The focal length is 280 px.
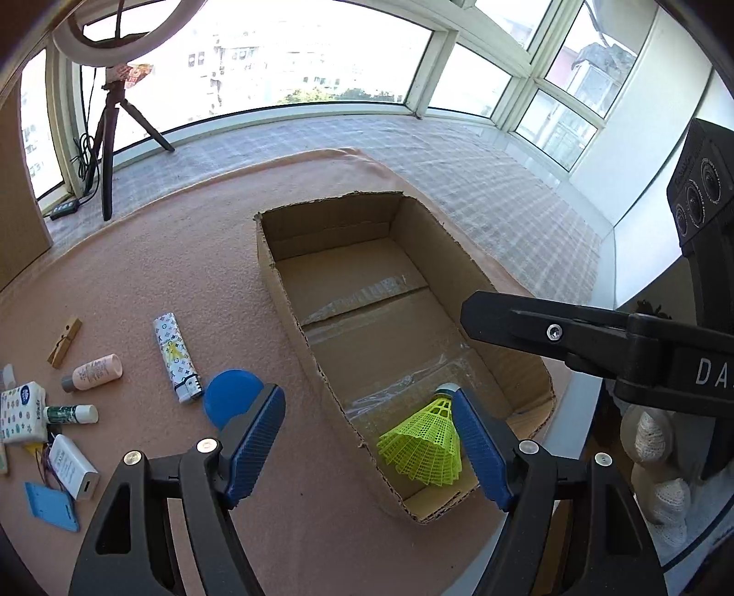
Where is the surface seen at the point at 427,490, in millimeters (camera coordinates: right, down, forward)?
(44, 133, 178)

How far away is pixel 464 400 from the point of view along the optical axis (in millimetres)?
99

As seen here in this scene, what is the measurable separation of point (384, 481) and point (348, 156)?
46.9 cm

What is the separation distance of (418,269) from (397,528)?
257 mm

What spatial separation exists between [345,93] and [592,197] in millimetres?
1196

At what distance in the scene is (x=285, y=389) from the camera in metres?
0.209

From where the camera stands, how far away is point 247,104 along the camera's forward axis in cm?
43.0

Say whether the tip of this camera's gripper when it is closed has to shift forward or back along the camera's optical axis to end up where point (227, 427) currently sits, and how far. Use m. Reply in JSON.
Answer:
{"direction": "back", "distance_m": 0.051}

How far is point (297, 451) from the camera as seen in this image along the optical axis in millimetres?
185

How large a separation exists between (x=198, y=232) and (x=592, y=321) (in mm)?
343

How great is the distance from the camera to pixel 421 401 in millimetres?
226

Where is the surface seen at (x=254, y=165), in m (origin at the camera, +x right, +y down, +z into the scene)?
(-0.170, -0.219, 0.353)

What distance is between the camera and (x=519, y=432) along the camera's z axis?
0.188 meters

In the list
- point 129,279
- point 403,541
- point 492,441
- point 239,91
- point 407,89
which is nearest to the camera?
point 492,441

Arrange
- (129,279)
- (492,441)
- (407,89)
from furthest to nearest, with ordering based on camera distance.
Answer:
(407,89), (129,279), (492,441)

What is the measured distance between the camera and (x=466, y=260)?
0.255 m

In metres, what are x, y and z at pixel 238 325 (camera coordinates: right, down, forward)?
(-0.113, 0.011, 0.227)

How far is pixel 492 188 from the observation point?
0.542 m

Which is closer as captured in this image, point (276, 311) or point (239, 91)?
point (276, 311)

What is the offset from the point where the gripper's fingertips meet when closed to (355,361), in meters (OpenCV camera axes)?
(-0.011, 0.006, 0.103)

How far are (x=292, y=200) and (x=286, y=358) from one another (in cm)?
21.4

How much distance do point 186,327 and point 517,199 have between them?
675mm

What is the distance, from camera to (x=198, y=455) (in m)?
0.063

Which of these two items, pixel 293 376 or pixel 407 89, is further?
pixel 407 89

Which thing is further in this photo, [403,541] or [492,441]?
[403,541]

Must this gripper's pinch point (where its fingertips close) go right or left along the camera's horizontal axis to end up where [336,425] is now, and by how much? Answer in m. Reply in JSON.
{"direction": "left", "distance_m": 0.022}

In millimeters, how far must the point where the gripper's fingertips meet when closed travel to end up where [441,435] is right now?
68
